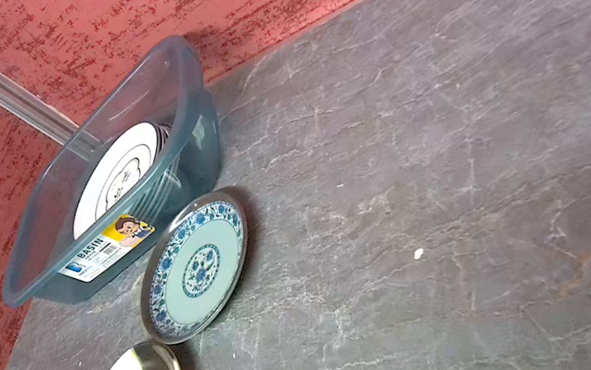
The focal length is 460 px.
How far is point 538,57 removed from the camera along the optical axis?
336 mm

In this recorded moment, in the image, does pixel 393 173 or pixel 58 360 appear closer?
pixel 393 173

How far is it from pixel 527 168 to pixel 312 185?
0.563 ft

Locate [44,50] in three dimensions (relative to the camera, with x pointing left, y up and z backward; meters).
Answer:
(0.395, 0.196, -0.697)

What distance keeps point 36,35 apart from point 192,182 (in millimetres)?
388

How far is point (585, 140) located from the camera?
0.288m

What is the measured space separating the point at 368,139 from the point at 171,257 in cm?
23.9

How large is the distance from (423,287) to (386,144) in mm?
123

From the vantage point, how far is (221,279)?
0.423m

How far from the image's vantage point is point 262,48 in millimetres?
627

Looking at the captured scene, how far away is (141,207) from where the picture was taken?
0.473 m

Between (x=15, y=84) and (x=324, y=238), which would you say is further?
(x=15, y=84)

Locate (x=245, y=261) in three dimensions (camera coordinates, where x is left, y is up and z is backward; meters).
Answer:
(0.049, -0.067, -0.419)

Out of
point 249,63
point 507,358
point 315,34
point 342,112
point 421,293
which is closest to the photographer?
point 507,358

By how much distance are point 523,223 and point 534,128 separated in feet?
0.206

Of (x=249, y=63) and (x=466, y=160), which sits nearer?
(x=466, y=160)

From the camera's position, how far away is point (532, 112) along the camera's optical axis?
31.7cm

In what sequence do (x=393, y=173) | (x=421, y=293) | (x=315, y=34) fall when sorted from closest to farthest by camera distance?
(x=421, y=293) < (x=393, y=173) < (x=315, y=34)

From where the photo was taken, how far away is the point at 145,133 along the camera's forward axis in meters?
0.593

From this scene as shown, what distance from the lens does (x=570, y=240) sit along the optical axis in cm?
26.4

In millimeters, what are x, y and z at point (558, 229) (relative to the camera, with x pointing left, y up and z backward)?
(-145, -25, -271)

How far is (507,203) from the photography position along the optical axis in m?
0.297

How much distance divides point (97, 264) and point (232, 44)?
1.052 feet
